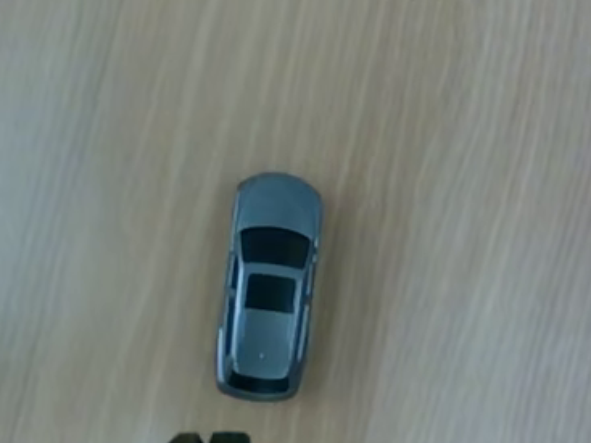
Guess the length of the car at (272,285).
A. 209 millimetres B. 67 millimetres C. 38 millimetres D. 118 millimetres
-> B. 67 millimetres
